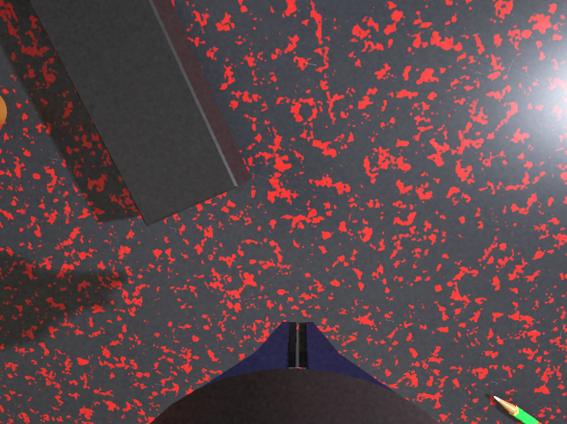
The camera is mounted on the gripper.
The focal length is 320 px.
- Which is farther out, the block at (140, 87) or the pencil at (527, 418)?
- The pencil, by depth.
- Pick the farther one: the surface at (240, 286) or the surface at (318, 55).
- My answer is the surface at (240, 286).
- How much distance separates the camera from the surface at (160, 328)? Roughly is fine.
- 0.23 metres.
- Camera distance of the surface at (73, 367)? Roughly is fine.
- 0.24 metres, roughly.
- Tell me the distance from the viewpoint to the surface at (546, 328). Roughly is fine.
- It's 0.21 metres away.
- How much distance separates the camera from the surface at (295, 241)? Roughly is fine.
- Close to 0.21 metres.
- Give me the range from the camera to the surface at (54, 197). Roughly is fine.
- 0.21 metres or so.
